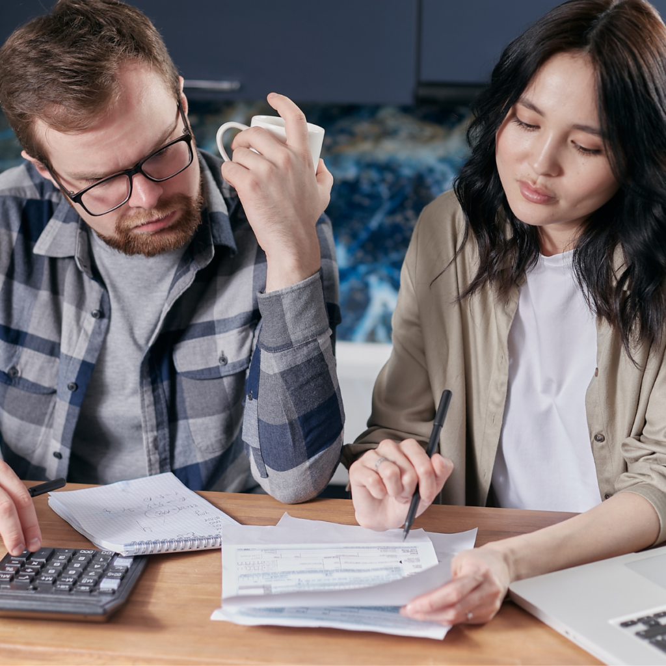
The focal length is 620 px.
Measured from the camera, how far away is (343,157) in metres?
2.49

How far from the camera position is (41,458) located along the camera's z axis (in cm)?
121

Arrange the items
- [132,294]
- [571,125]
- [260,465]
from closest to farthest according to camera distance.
[571,125] < [260,465] < [132,294]

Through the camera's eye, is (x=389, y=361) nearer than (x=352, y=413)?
Yes

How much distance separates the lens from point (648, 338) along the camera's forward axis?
98 cm

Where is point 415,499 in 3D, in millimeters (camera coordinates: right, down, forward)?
(102, 204, 755)

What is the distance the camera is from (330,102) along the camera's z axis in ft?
6.48

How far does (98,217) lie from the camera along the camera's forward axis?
1081 millimetres

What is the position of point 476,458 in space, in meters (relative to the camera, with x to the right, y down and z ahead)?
(0.26, 0.23, 1.11)

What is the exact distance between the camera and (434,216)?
45.9 inches

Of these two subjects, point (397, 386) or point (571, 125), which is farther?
point (397, 386)

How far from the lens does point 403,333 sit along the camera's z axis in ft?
3.70

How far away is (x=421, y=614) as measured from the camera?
609 millimetres

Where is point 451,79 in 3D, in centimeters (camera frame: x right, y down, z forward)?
(38, -81, 196)

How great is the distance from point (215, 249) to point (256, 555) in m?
0.64

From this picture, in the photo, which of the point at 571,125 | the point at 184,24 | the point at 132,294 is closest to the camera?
the point at 571,125

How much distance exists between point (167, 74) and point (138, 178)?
21 centimetres

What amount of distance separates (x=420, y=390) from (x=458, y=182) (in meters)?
0.38

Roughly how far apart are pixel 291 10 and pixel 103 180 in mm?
1196

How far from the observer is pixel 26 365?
3.91 feet

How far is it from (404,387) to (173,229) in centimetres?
50

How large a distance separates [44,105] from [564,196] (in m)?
0.82

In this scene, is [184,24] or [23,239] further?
[184,24]
